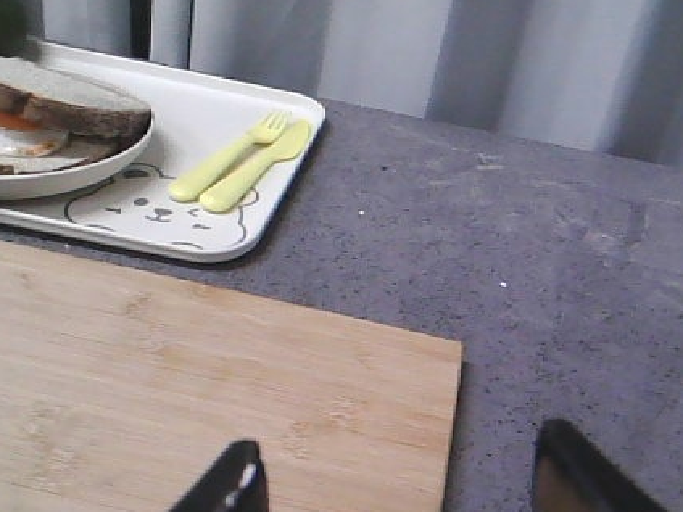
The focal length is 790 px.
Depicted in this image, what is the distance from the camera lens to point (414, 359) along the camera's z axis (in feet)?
1.355

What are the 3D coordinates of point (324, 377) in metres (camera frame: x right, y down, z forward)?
(-0.008, 0.061, 0.396)

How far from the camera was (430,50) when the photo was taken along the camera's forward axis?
70.8cm

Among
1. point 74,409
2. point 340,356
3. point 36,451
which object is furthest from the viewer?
point 340,356

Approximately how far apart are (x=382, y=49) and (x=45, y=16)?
0.327 meters

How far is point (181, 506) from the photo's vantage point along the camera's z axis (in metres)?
0.093

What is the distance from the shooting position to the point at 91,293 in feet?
1.410

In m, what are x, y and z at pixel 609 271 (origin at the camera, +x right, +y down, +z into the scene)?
(0.187, 0.011, 0.543)

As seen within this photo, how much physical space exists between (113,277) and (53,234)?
7.8 centimetres

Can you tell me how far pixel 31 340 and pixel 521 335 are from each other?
0.878 feet

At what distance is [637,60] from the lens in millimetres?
690

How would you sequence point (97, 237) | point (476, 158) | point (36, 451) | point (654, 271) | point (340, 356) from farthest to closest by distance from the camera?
point (476, 158)
point (654, 271)
point (97, 237)
point (340, 356)
point (36, 451)

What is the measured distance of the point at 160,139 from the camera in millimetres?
619

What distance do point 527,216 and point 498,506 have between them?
287 mm

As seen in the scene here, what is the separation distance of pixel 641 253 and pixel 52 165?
408 millimetres

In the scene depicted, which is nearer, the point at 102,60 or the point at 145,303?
the point at 145,303

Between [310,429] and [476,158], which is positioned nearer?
[310,429]

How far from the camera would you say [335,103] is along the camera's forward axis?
2.385ft

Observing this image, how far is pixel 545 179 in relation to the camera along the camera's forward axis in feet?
2.140

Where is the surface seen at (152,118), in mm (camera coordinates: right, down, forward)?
(-131, -95, 563)

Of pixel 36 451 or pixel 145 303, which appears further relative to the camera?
pixel 145 303

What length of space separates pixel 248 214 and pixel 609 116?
0.367m

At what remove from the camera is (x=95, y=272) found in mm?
446
